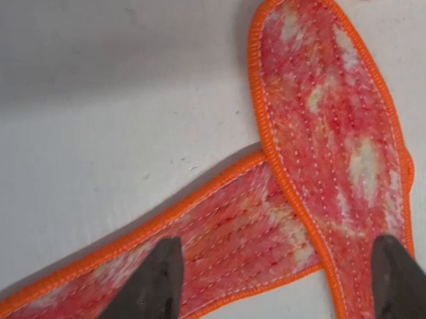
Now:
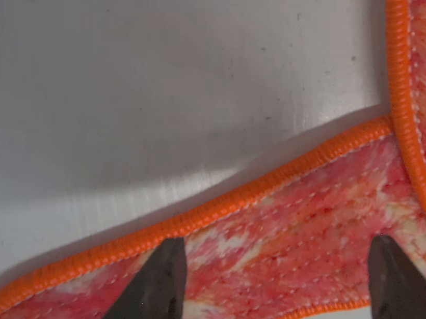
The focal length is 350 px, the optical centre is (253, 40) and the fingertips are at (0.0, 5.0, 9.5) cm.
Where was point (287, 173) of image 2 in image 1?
[197, 195]
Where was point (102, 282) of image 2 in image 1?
[65, 295]
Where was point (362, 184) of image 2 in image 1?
[250, 197]
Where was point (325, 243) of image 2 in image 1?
[230, 244]
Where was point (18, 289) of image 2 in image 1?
[0, 309]
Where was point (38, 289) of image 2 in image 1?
[16, 307]
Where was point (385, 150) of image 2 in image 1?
[263, 171]
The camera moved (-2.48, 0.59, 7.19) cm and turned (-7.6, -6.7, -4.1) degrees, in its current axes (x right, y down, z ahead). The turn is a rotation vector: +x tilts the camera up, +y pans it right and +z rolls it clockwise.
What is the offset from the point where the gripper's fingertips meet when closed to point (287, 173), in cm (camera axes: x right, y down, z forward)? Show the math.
In image 1: (197, 195)
Lens distortion: small
Without the rotation = (197, 195) rotated by (7.6, 6.7, 4.1) degrees = (231, 138)
Shift in x = 231 - 287 = -56 px
Pixels from centre = 231 - 253 = -22 px
Depth = (focal length * move right - pixels from centre * move ahead) / shift = (350 * (-2.48) - (-22) * 7.19) / (-56) = (-868 - (-158.18)) / (-56) = -709.82 / (-56) = 12.7 cm
Right of the camera: about 1.2 cm
Down from the camera: about 4.5 cm
Offset = (right, down, depth) - fingertips = (1.2, 4.5, 12.7) - (0.0, 5.0, 9.5) = (1.2, -0.5, 3.2) cm
Between the fingers? no
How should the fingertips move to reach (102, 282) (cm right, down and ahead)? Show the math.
In image 1: (65, 295)
Lens distortion: small
Without the rotation = (65, 295) rotated by (7.6, 6.7, 4.1) degrees = (113, 208)
Shift in y = 208 - 282 = -74 px
Pixels from centre = 208 - 40 = 168 px
Depth = (focal length * move down - pixels from centre * move ahead) / shift = (350 * 0.59 - 168 * 7.19) / (-74) = (206.5 - 1207.92) / (-74) = -1001.42 / (-74) = 13.5 cm
Right of the camera: about -5.9 cm
Down from the camera: about 8.8 cm
Offset = (right, down, depth) - fingertips = (-5.9, 8.8, 13.5) - (0.0, 5.0, 9.5) = (-5.9, 3.8, 4.0) cm
Between the fingers? no
